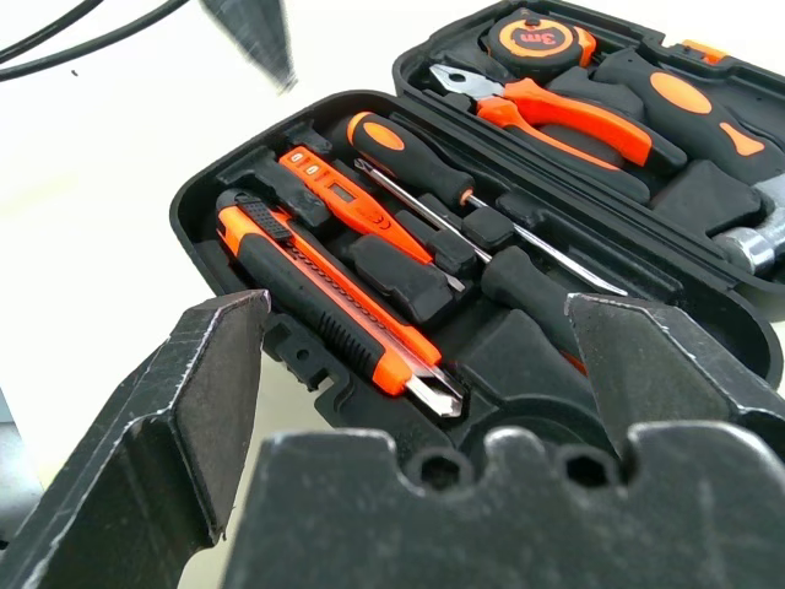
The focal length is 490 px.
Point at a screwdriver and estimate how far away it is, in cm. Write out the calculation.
Position in the image: (350, 203)
Edge pixels: (363, 234), (384, 208)
Apparent span = √((384 - 363)² + (234 - 208)²) = 33 px
Real span ≈ 1.6 cm
Distance = focal length · real span / apparent span = 490 · 1.6 / 33 = 23.8 cm
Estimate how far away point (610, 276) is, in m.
0.208
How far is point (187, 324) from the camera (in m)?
0.074
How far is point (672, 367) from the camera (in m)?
0.067
